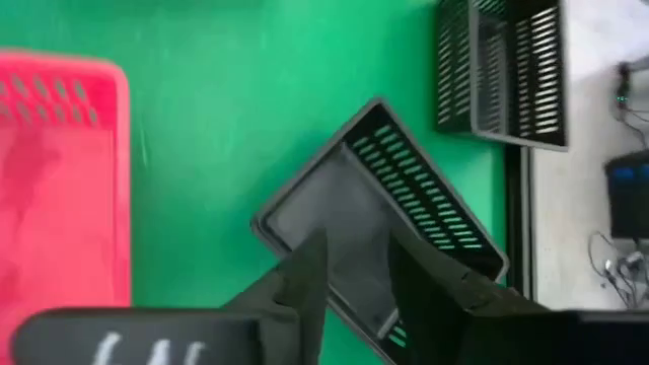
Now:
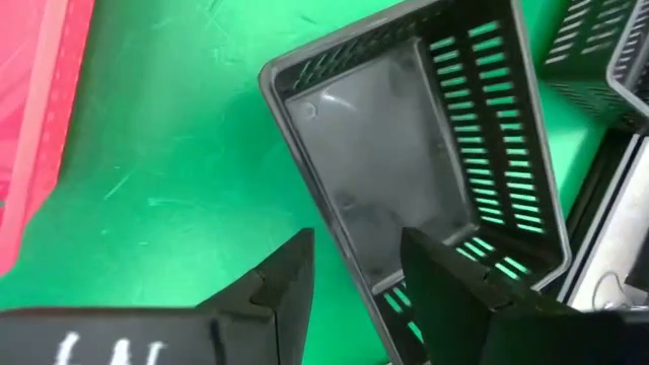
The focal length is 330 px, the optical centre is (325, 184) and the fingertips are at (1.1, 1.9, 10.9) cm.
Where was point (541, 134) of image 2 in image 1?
[446, 185]
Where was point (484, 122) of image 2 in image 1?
[409, 184]
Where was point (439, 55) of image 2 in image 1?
[362, 149]
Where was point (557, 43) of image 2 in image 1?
[440, 108]
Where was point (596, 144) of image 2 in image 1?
[502, 160]
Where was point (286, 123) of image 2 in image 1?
[271, 241]
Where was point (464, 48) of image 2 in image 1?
[376, 142]
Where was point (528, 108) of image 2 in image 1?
[432, 171]
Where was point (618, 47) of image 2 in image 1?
[474, 109]
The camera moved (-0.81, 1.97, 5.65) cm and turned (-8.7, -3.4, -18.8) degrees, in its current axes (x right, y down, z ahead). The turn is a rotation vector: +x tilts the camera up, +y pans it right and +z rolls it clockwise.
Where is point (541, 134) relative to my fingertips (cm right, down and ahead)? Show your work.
Same point in image 1: (446, 185)
Lens distortion: small
Corrected for the turn = (446, 185) rotated by (8.7, 3.4, 18.8) degrees = (470, 178)
Parallax in x = 470 - 541 = -71 px
Pixels from centre = 470 - 325 = 145 px
Depth = (focal length · move right - pixels from centre · move ahead) / parallax = (330 · (-0.81) - 145 · 5.65) / (-71) = (-267.3 - 819.25) / (-71) = -1086.55 / (-71) = 15.3 cm
Right of the camera = (x - centre x) · depth / focal length = (541 - 325) · 15.3 / 330 = 10.0 cm
Down from the camera = (y - centre y) · depth / focal length = (134 - 184) · 15.3 / 330 = -2.3 cm
Offset = (right, down, depth) - fingertips = (10.0, -2.3, 15.3) - (1.1, 1.9, 10.9) = (8.9, -4.2, 4.4) cm
Would the fingertips close on that exact spot? no
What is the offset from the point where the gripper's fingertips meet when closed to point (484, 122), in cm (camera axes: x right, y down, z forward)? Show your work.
Same point in image 1: (409, 184)
Lens distortion: small
Corrected for the turn = (409, 184) rotated by (8.7, 3.4, 18.8) degrees = (434, 165)
Parallax in x = 434 - 484 = -50 px
Pixels from centre = 434 - 325 = 109 px
Depth = (focal length · move right - pixels from centre · move ahead) / parallax = (330 · (-0.81) - 109 · 5.65) / (-50) = (-267.3 - 615.85) / (-50) = -883.15 / (-50) = 17.7 cm
Right of the camera = (x - centre x) · depth / focal length = (484 - 325) · 17.7 / 330 = 8.5 cm
Down from the camera = (y - centre y) · depth / focal length = (122 - 184) · 17.7 / 330 = -3.3 cm
Offset = (right, down, depth) - fingertips = (8.5, -3.3, 17.7) - (1.1, 1.9, 10.9) = (7.4, -5.2, 6.8) cm
Would the fingertips close on that exact spot? no
